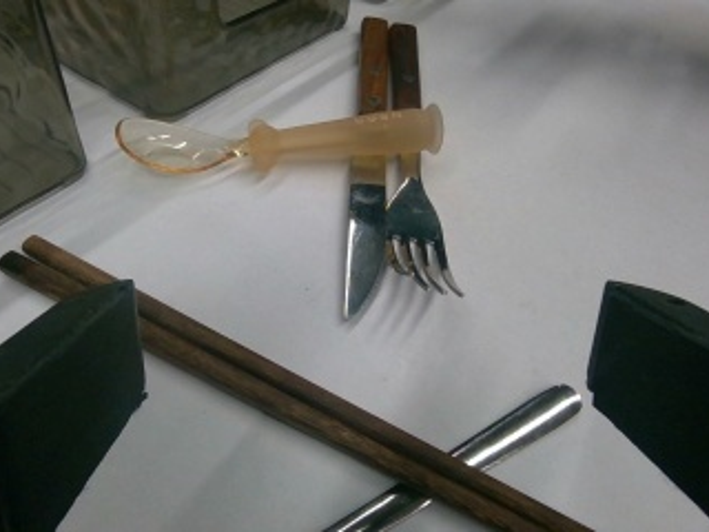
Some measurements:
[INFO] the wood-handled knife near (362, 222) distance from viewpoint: 181 millimeters
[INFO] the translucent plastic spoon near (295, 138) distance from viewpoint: 192 millimeters
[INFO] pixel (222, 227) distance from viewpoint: 174 millimeters
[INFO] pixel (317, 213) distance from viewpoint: 186 millimeters
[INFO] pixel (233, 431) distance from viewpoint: 128 millimeters
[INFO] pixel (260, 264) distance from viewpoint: 166 millimeters
